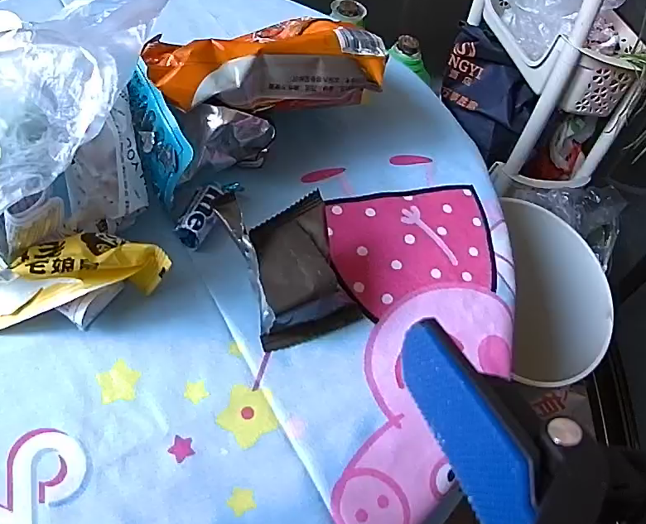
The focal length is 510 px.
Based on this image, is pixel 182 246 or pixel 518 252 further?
pixel 518 252

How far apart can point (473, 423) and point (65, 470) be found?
0.639ft

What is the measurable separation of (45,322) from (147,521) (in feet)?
0.390

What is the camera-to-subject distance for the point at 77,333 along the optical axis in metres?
0.243

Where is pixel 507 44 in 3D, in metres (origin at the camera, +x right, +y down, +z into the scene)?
(0.369, -0.386, 0.863)

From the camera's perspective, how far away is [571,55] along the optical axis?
0.688 metres

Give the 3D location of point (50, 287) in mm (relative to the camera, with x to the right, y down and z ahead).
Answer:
(-132, 16, 225)

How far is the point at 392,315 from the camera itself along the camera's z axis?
0.286 m

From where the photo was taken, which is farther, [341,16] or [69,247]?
[341,16]

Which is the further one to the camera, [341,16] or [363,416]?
[341,16]

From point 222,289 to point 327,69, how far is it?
0.140 meters

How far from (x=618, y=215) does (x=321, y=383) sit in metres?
0.834

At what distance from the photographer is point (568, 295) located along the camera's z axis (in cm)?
50.8

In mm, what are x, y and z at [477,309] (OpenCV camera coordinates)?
(93, 30, 297)

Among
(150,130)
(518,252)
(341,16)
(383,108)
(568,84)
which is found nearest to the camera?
(150,130)

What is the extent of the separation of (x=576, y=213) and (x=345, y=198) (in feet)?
2.195

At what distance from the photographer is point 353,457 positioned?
0.783ft

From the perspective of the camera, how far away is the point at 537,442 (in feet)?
0.262

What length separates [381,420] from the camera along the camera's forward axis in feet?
0.824

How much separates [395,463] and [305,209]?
139 mm

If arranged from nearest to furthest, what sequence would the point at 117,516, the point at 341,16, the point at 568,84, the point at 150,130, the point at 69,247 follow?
the point at 117,516
the point at 69,247
the point at 150,130
the point at 568,84
the point at 341,16

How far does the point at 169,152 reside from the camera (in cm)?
25.0

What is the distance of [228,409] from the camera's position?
0.788 feet
